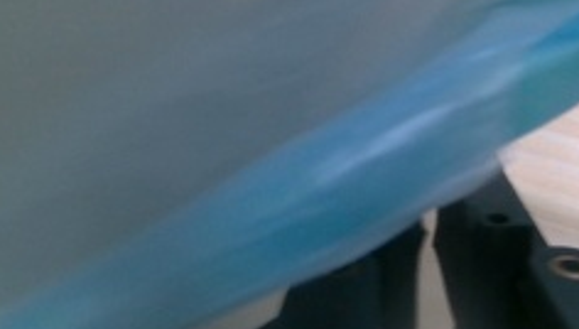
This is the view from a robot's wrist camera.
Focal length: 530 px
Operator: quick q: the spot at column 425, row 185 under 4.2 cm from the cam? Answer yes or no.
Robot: No
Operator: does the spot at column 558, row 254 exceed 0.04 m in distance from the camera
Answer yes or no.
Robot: Yes
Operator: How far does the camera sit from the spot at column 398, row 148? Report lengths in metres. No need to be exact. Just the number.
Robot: 0.09
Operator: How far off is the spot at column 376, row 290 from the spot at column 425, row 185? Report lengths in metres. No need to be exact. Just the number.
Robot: 0.03
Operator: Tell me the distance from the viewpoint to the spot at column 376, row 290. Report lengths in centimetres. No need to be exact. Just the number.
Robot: 7
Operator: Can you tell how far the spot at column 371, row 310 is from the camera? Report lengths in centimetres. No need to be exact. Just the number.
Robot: 7
